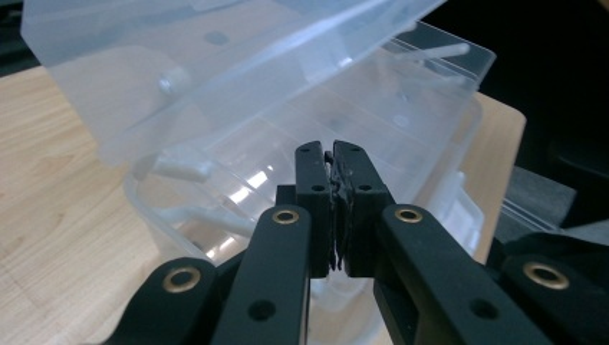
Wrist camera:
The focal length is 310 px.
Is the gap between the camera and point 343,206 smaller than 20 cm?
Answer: Yep
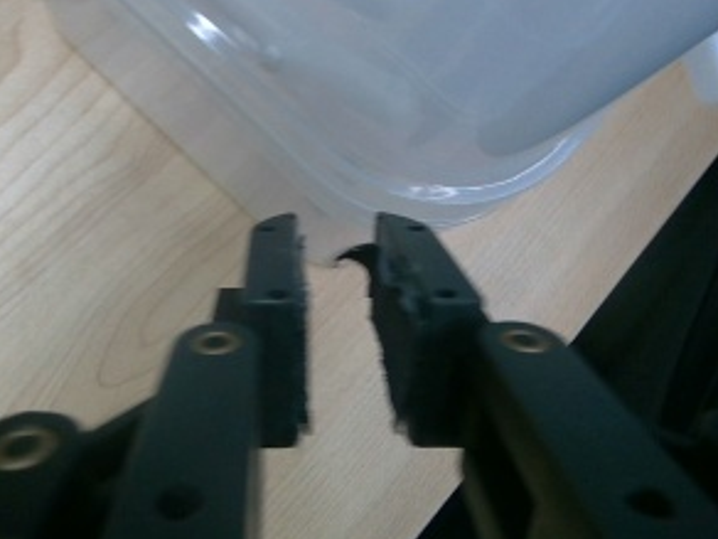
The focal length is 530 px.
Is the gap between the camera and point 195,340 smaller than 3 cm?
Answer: Nope
